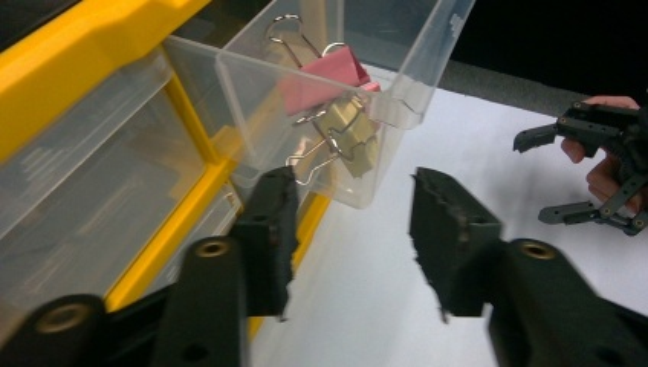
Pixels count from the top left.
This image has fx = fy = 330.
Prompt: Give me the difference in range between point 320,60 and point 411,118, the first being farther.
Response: 5.2 centimeters.

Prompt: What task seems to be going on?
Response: Handling binder clips in a drawer

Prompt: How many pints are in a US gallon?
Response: 8 pints

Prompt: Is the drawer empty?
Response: No

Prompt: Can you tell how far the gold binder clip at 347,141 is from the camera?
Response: 13.4 centimeters.

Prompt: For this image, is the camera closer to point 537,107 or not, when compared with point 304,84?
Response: Nope.

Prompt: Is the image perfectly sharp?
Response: No, it's somewhat soft and grainy

